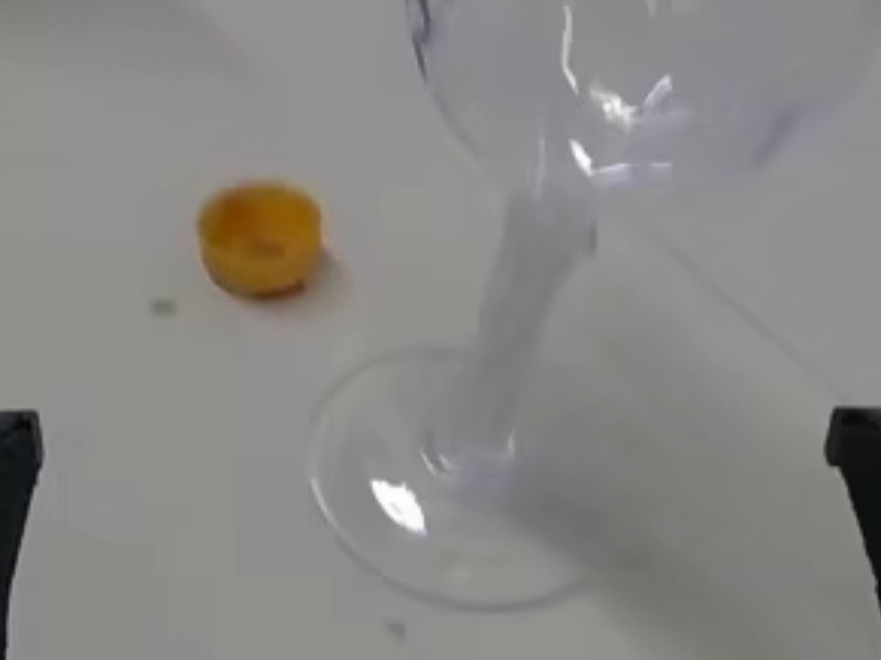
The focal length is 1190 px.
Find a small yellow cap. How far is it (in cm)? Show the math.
Pixel: (261, 225)
Edges: (201, 239), (319, 239)
Apparent size = 319 - 201 = 118 px
True size ~ 2.8 cm
Depth = focal length * true size / apparent size = 1190 * 2.8 / 118 = 28.2 cm
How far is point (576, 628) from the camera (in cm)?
23.3
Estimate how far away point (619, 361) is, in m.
0.286
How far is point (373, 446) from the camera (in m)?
0.259
